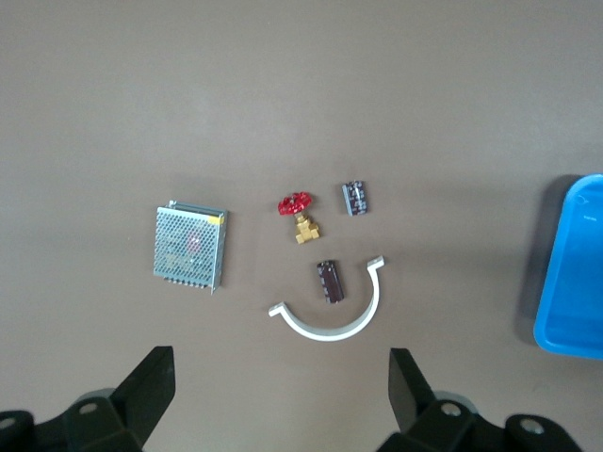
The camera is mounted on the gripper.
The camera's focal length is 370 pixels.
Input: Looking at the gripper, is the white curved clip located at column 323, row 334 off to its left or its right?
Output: Right
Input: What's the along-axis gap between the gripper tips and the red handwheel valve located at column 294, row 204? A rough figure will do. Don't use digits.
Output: Three hundred sixty-six millimetres
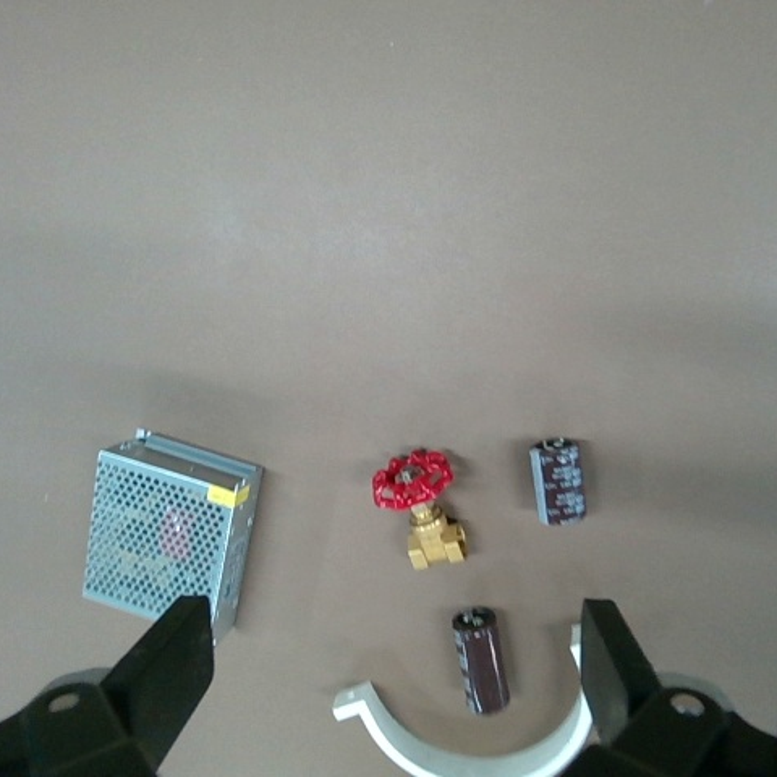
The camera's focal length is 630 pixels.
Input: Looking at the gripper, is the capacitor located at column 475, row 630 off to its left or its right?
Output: Right
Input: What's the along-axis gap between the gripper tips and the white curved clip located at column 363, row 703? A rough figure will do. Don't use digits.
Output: Two hundred fifty millimetres
